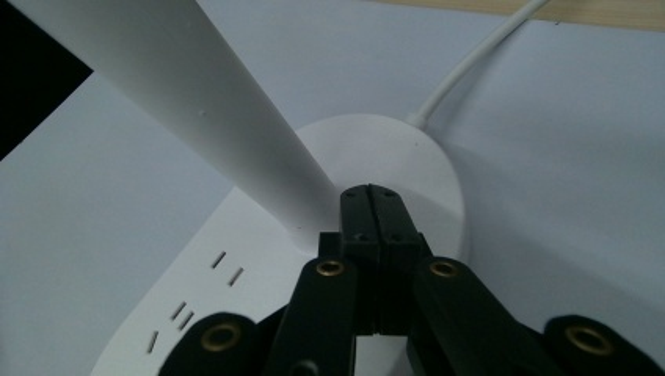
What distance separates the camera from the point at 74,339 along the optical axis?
0.190 meters

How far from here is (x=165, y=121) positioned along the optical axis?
7.0 centimetres

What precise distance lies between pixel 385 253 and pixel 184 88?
2.02 inches

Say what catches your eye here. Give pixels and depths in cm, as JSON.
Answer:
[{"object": "slanted white post", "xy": [195, 101], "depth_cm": 6.6}]

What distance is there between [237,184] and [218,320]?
0.138 ft

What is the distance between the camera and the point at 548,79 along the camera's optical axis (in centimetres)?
15.4

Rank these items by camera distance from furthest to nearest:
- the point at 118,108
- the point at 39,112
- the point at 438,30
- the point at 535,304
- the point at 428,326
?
the point at 39,112 → the point at 118,108 → the point at 438,30 → the point at 535,304 → the point at 428,326

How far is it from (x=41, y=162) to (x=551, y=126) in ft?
1.316

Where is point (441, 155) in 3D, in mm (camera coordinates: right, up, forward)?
(39, 12, 123)

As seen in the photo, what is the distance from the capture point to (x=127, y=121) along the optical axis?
0.289 m

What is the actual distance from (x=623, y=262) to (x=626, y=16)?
0.119 metres

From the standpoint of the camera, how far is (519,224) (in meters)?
0.129

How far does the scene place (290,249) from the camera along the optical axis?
126mm

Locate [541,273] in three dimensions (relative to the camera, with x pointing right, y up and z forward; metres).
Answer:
(0.073, -0.030, 0.118)

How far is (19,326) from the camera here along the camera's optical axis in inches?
8.39

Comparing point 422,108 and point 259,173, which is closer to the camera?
point 259,173

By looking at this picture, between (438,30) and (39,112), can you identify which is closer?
(438,30)

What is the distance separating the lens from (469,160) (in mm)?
150
